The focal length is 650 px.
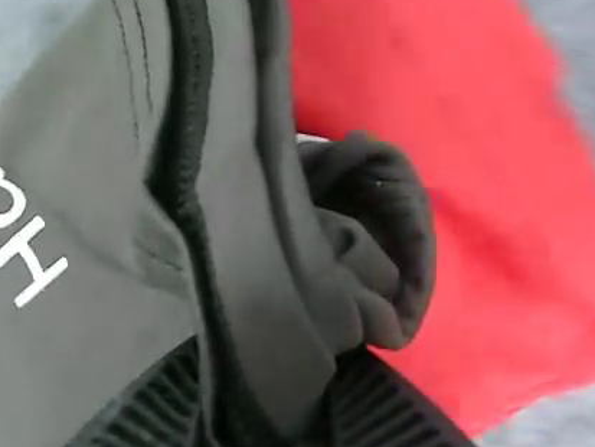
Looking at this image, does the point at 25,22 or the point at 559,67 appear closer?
the point at 559,67

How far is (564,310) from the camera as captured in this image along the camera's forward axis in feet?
0.60

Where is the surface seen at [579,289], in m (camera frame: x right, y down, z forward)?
(0.080, 0.019, 0.183)

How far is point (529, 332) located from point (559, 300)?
0.041 feet

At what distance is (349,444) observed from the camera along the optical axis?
9.7cm

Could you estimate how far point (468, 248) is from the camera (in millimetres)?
188

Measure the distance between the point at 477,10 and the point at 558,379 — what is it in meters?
0.11

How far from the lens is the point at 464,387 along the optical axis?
0.19 m

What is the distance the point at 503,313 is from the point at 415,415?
0.10 m

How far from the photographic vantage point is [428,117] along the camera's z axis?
18.8 cm

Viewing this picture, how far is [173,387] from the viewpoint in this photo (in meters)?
0.11

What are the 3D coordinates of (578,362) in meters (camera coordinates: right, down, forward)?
(0.081, 0.040, 0.185)

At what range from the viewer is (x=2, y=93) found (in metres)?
0.22

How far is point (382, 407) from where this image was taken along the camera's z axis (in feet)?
0.34

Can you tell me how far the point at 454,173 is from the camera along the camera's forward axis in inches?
7.38

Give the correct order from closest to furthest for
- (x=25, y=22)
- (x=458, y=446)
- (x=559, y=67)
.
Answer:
(x=458, y=446)
(x=559, y=67)
(x=25, y=22)

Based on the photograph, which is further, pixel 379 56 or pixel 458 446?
pixel 379 56

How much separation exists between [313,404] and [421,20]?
0.395 feet

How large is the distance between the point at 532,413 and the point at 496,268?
1.82 inches

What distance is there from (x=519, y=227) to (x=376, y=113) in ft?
0.17

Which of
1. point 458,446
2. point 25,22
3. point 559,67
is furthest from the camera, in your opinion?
point 25,22

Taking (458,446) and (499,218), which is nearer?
(458,446)

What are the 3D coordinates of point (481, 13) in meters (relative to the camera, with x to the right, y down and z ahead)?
(0.051, -0.058, 0.184)
